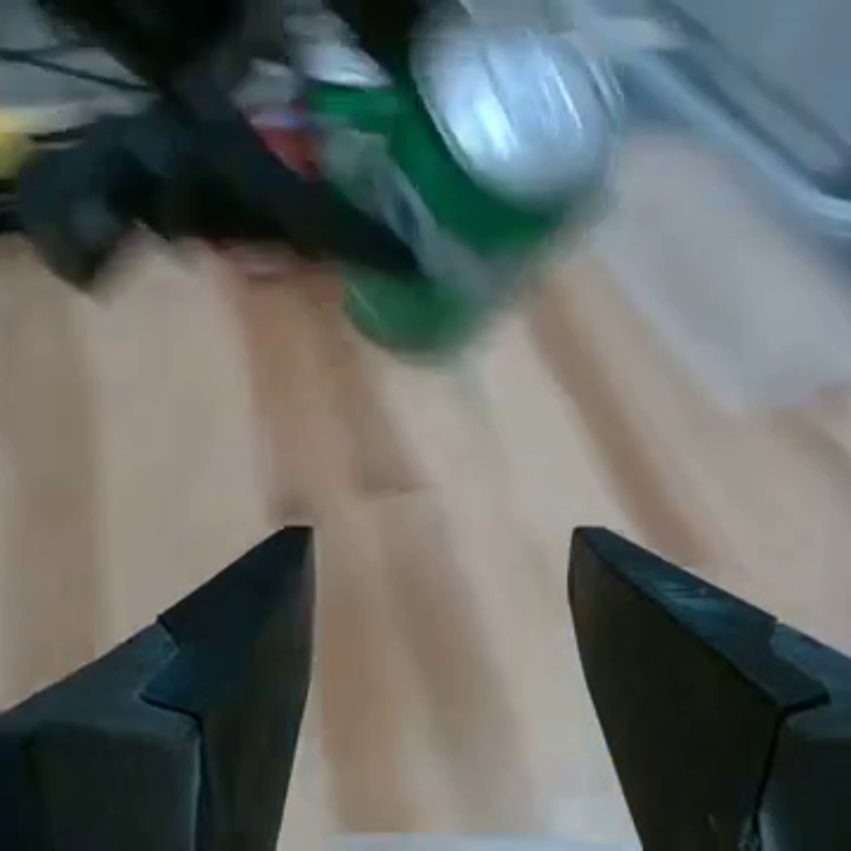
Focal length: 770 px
Aligning with the tilted green can at (455, 166). Lateral correction? Vertical correction? Reply in plain English. Answer: Along its own axes, the gripper should go toward the tilted green can at (455, 166) by 0.4 in to the right and 1.9 in up.
If the hand keeps moving straight where it points, how far until the fingertips are level with the tilted green can at (455, 166)? Reply in plain English. Answer: The along-axis distance from the fingertips to the tilted green can at (455, 166) works out to 4.3 in.
